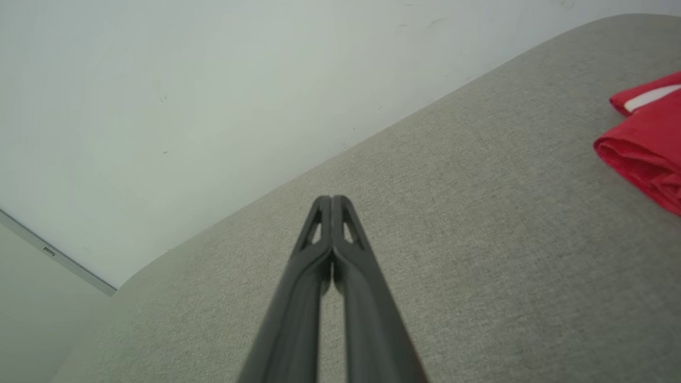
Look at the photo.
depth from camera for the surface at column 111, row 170 Approx. 76.1cm.
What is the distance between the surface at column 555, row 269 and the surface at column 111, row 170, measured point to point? Approx. 94.0cm.
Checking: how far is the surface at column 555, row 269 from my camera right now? Approx. 19.1cm.
